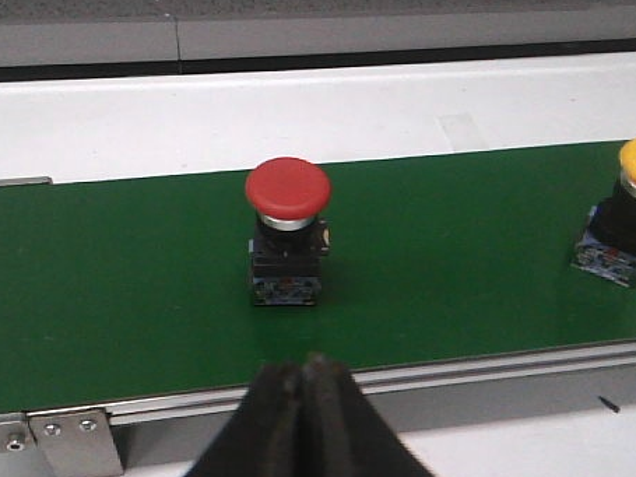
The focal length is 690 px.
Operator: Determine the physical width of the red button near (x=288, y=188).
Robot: 3.9 centimeters.
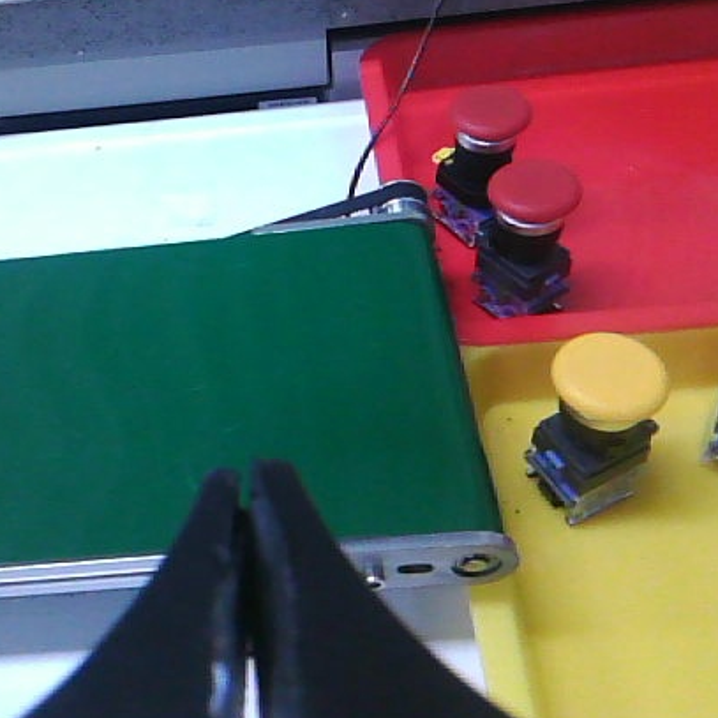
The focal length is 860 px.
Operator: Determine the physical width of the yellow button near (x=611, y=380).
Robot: 3.6 centimeters.
